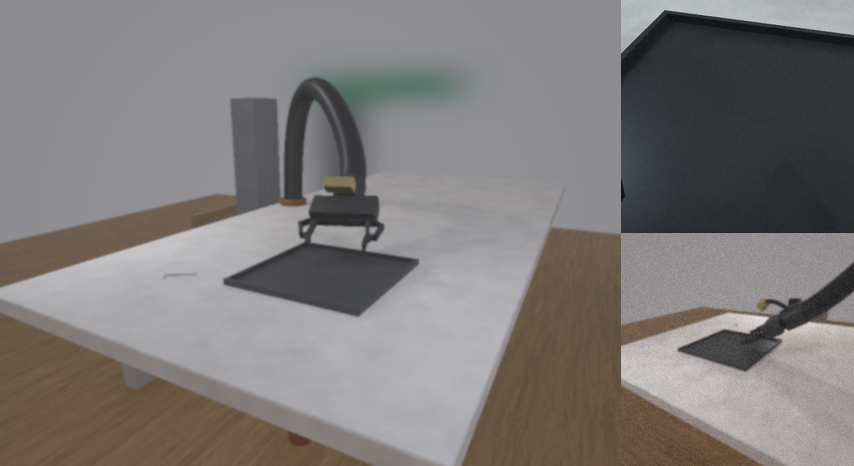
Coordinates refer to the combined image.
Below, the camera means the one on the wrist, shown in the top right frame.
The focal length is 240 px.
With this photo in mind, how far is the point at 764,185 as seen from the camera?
0.144m

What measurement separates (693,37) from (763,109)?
0.399ft

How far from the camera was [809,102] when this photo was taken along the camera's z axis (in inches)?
7.31

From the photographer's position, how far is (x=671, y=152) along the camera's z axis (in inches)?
6.38

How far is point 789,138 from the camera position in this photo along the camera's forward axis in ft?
0.539

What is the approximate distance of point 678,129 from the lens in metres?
0.174

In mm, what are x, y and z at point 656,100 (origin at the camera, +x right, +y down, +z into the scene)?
(-64, -13, 194)

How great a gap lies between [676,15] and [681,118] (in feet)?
0.465

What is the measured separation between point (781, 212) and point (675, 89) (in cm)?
12.8

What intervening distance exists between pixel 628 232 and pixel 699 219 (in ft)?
0.123

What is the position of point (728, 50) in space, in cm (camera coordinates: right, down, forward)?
(-0.9, -6.4, 23.3)

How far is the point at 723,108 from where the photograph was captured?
0.185 m

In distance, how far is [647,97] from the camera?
0.196 meters

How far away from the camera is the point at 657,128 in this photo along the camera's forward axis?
0.576 feet

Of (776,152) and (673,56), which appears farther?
(673,56)
